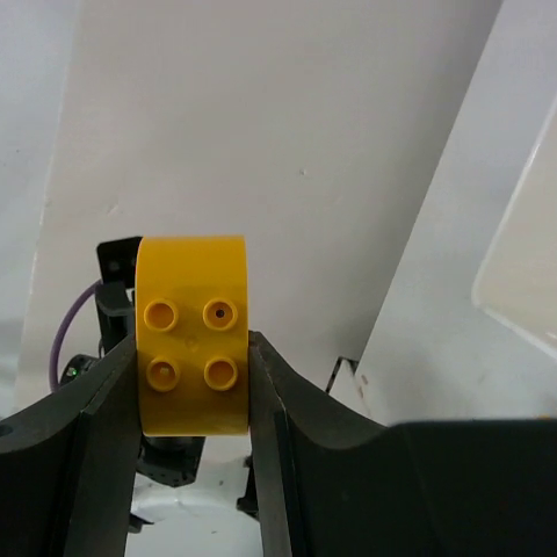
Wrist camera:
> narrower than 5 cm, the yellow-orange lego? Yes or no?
Yes
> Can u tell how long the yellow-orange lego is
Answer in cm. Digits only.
5.6
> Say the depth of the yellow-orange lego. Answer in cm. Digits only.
12.6
